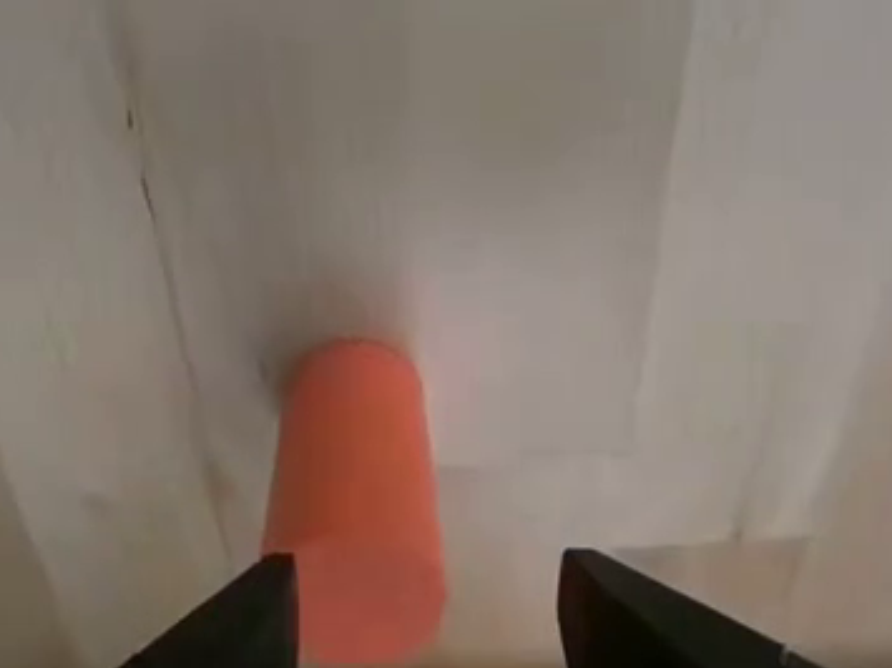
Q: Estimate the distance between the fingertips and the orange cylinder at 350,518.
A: 1.6 centimeters
